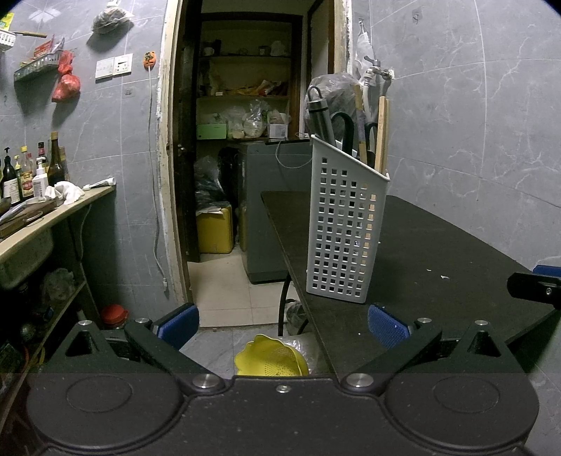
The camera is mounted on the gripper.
The span of the white perforated utensil holder from edge to edge is 3 in.
Checking the white perforated utensil holder against the black table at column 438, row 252, the one with less depth is the white perforated utensil holder.
